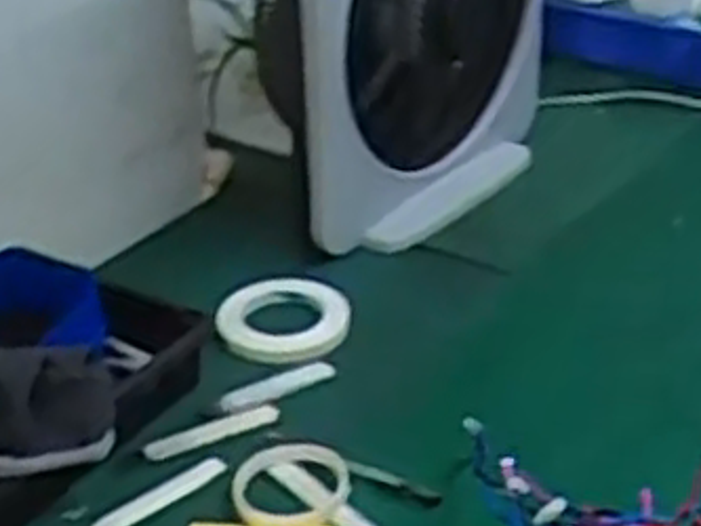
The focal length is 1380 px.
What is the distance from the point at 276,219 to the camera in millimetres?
1447

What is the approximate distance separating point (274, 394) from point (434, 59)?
417mm

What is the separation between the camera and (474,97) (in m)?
1.50

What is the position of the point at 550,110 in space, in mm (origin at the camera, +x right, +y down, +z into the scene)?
(237, -181, 1667)

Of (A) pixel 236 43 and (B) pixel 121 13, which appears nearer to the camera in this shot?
(B) pixel 121 13

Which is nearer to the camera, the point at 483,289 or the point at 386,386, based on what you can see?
the point at 386,386

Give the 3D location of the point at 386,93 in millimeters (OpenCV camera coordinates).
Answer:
(35, -169, 1391)

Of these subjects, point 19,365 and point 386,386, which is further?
point 386,386

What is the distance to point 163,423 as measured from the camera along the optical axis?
1.18 m

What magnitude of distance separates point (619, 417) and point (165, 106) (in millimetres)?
606

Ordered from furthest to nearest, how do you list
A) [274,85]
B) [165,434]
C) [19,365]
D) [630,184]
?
1. [630,184]
2. [274,85]
3. [165,434]
4. [19,365]

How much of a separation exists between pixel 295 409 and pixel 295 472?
9.3cm

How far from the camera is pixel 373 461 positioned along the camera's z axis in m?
1.11

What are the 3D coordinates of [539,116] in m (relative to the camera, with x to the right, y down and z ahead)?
(0.223, -0.173, 1.655)

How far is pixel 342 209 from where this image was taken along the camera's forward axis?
1445mm

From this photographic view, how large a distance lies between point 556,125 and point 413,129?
0.874ft

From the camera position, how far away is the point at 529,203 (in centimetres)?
151.0

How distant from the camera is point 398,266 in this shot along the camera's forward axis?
1391 millimetres

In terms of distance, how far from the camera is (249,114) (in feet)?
5.59

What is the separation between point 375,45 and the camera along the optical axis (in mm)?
1352

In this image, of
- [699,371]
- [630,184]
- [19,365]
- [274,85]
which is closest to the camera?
[19,365]

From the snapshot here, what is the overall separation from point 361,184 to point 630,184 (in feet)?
1.11

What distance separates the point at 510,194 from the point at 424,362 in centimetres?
31.4
